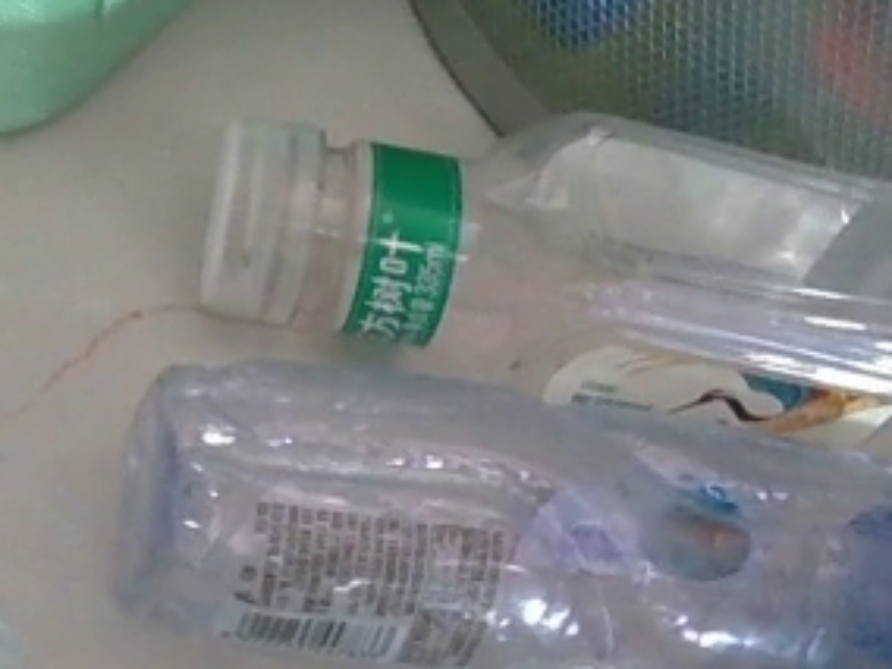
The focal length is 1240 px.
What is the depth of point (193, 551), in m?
0.188
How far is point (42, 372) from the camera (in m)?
0.240
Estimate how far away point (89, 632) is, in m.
0.220
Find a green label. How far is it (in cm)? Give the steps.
Location: (419, 190)
Endpoints: (393, 340), (425, 154)
Apparent size = sqrt((425 - 393)^2 + (340 - 154)^2) = 189 px
Physical size ≈ 3.8 cm
Distance from the camera = focal length * physical size / apparent size = 1240 * 3.8 / 189 = 24.9 cm
